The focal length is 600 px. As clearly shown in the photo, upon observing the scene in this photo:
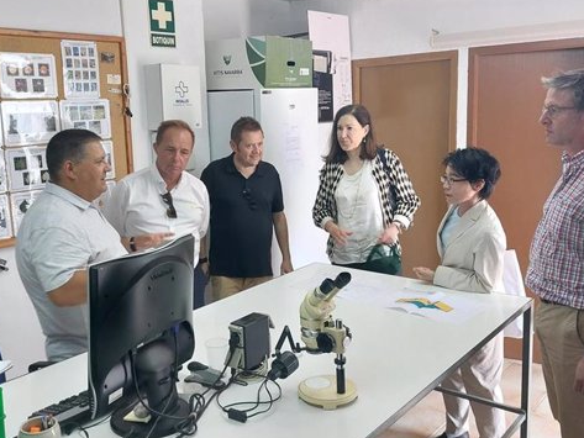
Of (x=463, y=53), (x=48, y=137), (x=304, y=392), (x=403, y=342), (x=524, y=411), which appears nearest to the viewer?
(x=304, y=392)

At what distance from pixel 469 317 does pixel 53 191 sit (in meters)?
1.53

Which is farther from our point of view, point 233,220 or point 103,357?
point 233,220

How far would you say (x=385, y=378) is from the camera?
1770mm

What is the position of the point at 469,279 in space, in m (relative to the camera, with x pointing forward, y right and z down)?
(2.48, 0.71, 0.24)

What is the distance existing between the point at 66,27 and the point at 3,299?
1443 millimetres

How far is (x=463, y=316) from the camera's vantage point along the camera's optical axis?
223cm

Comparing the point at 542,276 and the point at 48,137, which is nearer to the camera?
the point at 542,276

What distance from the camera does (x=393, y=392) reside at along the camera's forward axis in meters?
1.68

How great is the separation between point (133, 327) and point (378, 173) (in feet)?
6.43

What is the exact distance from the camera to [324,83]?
458 centimetres

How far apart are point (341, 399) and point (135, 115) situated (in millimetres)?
2427

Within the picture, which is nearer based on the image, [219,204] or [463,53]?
[219,204]

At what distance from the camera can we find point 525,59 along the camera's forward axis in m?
4.07

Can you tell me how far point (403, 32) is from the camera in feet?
14.6

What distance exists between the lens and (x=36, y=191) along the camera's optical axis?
10.0 ft

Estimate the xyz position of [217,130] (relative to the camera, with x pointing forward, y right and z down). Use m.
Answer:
(3.98, -0.49, -0.59)

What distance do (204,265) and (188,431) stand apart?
2.13 metres

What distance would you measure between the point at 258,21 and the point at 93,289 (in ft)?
12.0

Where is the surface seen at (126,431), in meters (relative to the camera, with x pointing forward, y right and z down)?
(1.48, -0.41, 0.52)

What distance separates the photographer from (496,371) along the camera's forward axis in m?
2.74

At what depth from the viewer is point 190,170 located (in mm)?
3789

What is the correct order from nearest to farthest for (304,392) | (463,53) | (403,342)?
(304,392) → (403,342) → (463,53)
